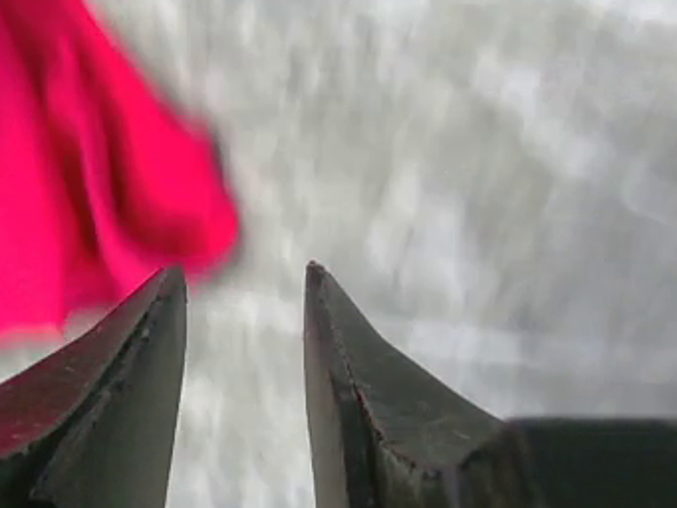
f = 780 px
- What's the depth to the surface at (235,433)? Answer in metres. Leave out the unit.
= 0.28
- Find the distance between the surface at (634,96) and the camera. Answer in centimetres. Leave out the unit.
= 20
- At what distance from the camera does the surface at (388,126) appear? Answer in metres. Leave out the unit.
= 0.22
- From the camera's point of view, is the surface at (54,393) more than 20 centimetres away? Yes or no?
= no
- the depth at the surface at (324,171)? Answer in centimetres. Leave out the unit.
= 24
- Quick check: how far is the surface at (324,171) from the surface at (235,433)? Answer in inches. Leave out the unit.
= 4
